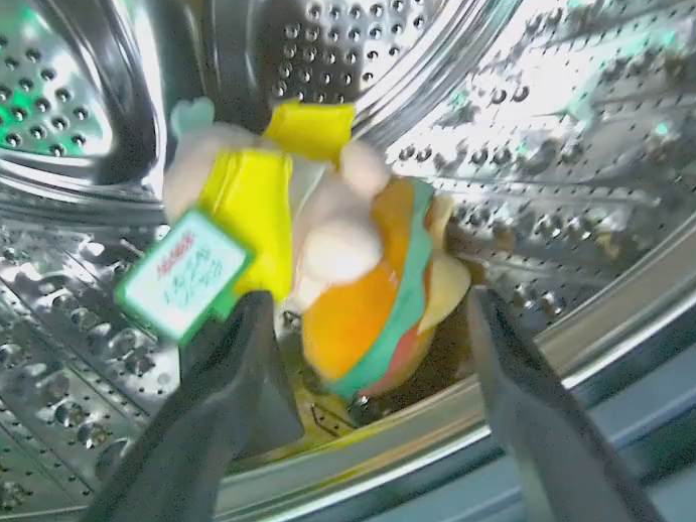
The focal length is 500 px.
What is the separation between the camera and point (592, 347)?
0.14 meters

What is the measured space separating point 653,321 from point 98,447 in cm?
19.1

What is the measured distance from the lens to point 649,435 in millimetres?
120

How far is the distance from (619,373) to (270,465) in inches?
4.36

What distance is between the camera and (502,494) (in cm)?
13.2

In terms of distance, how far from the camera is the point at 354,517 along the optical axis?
0.14 m

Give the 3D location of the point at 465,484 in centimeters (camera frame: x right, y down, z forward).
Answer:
(3.3, 6.4, 13.7)

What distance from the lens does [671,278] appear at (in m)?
0.13

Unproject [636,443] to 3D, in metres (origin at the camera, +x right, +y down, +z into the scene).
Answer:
(0.074, 0.048, 0.121)

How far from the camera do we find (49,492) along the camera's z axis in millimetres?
156

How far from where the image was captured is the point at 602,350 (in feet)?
0.44

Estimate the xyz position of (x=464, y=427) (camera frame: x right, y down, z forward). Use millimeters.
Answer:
(35, 51, 146)

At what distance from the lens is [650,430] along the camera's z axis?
12.0cm

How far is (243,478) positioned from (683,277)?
0.14m

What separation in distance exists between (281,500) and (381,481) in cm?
3.1

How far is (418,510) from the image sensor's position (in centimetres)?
13.7
